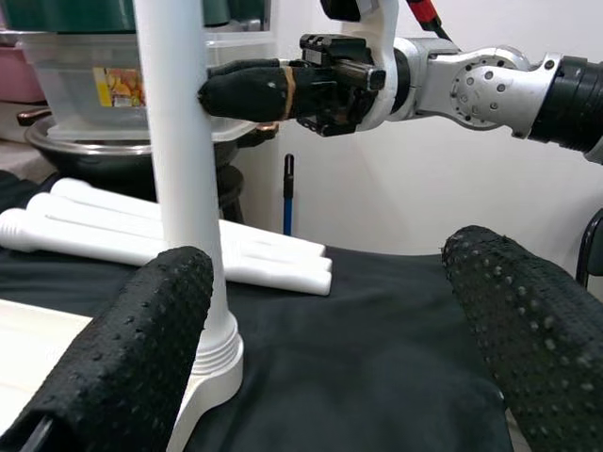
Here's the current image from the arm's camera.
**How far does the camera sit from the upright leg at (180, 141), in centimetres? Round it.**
21 cm

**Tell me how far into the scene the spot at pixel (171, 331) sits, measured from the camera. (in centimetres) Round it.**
7 cm

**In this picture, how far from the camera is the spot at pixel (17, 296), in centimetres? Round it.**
37 cm

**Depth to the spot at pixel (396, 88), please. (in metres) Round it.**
0.25 m

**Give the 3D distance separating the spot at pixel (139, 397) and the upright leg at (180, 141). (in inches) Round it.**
7 in

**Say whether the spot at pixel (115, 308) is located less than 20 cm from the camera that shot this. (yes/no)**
Yes

